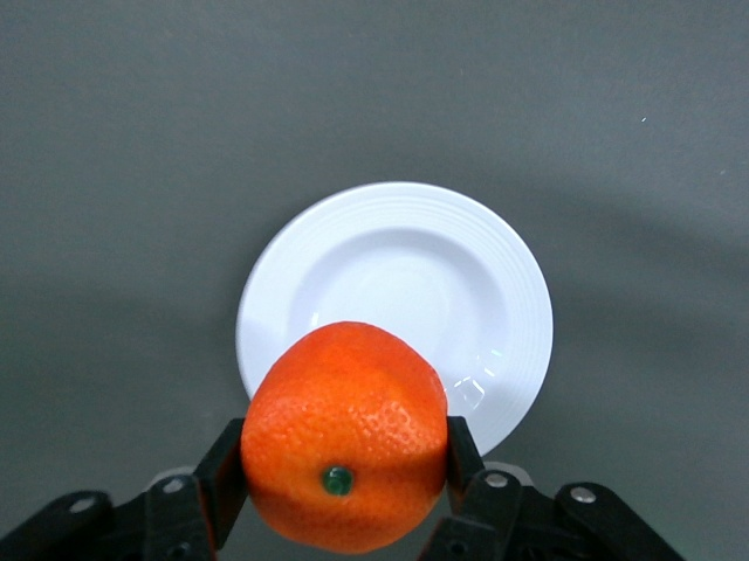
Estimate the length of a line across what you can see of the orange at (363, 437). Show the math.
Actual size ~ 6.1 cm
Edge pixels: (241, 437), (446, 437)
Size in pixels = 446 - 241 = 205 px
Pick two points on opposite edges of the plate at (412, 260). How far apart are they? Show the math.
Actual size ~ 21.7 cm
Edge pixels: (253, 269), (552, 343)
Size in pixels = sqrt((552 - 253)**2 + (343 - 269)**2) = 308 px
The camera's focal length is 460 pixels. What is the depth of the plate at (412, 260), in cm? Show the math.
Distance = focal length * actual size / size in pixels = 460 * 21.7 / 308 = 32.4 cm
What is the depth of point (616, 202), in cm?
33.9
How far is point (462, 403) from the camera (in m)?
0.342
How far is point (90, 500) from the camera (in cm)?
10.4
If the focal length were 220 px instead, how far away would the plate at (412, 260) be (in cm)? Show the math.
Distance = focal length * actual size / size in pixels = 220 * 21.7 / 308 = 15.5 cm
